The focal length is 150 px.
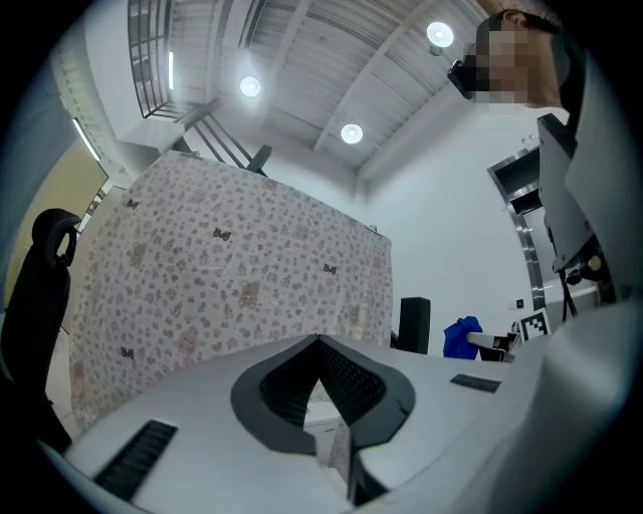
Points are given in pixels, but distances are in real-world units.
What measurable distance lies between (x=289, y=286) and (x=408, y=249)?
241.8cm

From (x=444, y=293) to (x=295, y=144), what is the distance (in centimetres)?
460.1

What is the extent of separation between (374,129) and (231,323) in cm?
465.8

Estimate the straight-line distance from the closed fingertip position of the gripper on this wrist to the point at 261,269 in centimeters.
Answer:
62.5

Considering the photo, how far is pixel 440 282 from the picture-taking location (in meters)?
1.81

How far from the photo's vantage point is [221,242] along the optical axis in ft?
2.00

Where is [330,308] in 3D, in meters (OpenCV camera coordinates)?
(0.040, 0.283, 0.780)

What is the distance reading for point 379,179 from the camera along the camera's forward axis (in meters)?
3.82

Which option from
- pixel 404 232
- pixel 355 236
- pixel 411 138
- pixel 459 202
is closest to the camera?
pixel 355 236

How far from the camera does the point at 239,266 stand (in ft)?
2.04

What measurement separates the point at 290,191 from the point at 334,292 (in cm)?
64.0

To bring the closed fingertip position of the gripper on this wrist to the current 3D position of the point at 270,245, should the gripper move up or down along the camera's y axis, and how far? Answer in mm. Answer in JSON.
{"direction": "up", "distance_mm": 103}

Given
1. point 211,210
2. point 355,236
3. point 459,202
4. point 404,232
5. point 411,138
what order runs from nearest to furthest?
point 211,210 → point 355,236 → point 459,202 → point 404,232 → point 411,138

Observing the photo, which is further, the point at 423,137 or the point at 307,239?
the point at 423,137

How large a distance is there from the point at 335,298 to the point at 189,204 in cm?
89.1

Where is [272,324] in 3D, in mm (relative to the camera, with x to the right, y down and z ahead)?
(-220, 307, 620)

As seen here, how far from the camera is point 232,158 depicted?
5.999ft

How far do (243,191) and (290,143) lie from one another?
3.79 m

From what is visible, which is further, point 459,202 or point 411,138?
point 411,138

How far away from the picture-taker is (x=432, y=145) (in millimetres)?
2445

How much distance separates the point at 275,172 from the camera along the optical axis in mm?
2962

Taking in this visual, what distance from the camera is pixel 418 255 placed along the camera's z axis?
7.380 feet

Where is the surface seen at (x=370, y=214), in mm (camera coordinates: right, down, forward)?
(1210, -1052, 3685)

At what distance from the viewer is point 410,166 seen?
2.90 m

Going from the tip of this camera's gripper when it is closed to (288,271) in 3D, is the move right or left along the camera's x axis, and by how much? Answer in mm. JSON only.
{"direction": "left", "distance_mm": 172}

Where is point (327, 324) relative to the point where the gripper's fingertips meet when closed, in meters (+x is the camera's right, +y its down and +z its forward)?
(0.015, 0.306, 0.636)

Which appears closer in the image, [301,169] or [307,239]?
[307,239]
